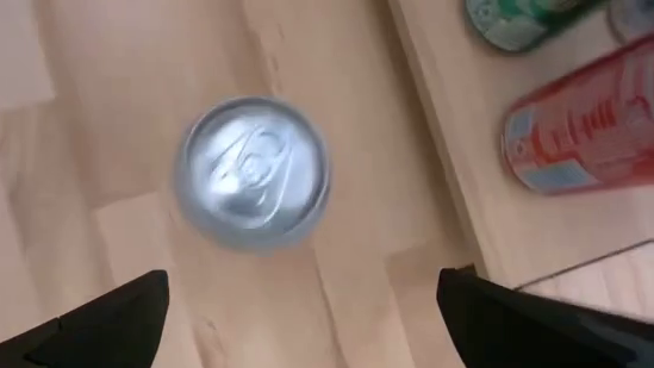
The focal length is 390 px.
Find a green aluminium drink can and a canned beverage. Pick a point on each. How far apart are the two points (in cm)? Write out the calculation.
Green aluminium drink can: pixel (516, 23), depth: about 20.1 cm
Canned beverage: pixel (254, 162), depth: about 14.0 cm
Difference in the image plane: about 15.8 cm
Depth difference = 20.1 - 14.0 = 6.1 cm
Straight-line distance = sqrt(difference in the image plane^2 + depth difference^2) = sqrt(15.8^2 + 6.1^2) = 16.9 cm
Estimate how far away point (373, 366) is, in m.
0.261
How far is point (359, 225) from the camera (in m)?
0.265
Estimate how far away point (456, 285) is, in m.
0.097
